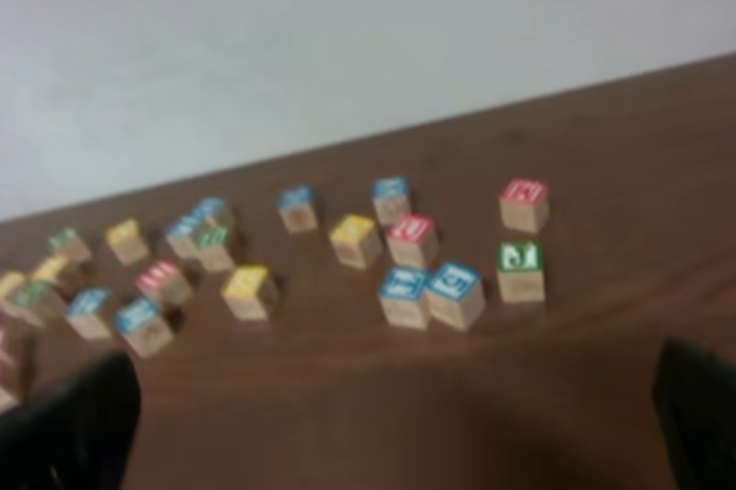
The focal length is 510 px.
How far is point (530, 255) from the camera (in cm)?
35.7
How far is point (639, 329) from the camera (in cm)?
32.3
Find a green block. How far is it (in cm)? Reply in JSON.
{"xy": [522, 257], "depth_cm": 35.7}
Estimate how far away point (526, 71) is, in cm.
58.8
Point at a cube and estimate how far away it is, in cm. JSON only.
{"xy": [525, 193], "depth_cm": 41.4}
